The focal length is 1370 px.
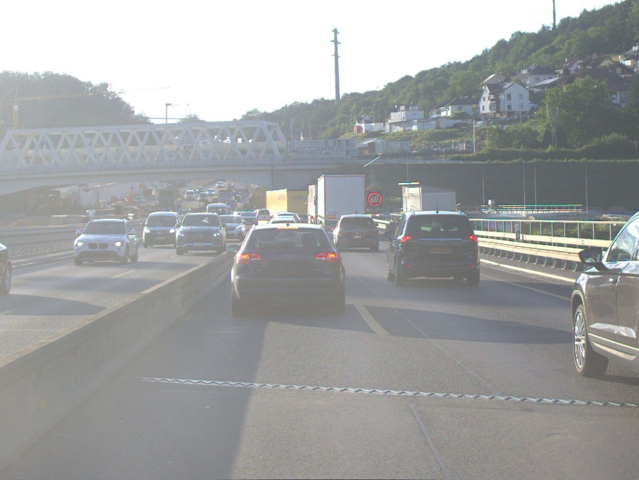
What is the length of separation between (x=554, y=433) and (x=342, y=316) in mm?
10900

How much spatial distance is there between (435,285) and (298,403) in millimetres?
17888

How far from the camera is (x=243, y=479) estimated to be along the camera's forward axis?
800cm

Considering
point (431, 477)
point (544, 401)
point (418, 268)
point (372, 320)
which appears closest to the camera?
point (431, 477)

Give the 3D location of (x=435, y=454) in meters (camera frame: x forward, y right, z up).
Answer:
(8.89, 0.75, -1.38)

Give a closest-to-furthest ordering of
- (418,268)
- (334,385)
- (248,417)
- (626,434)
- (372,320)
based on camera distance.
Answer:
(626,434) → (248,417) → (334,385) → (372,320) → (418,268)

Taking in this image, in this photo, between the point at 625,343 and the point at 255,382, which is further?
the point at 255,382

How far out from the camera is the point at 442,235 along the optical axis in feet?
93.3

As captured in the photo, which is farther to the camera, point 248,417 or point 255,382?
point 255,382

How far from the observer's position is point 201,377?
13109 millimetres

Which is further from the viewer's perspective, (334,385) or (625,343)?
(334,385)

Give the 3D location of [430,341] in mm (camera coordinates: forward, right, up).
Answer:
(16559, 1346, -1213)

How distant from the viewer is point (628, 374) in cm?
1178

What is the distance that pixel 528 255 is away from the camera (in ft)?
142

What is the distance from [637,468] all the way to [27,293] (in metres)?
20.7

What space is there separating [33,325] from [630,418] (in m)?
11.2

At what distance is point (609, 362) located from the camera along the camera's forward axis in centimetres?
1194

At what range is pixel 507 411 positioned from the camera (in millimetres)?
10597

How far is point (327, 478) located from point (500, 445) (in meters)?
1.64

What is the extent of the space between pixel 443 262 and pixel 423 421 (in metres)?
18.2

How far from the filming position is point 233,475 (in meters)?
8.20

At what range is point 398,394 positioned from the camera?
11670mm

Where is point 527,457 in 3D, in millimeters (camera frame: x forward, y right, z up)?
(8590, 1308, -1353)
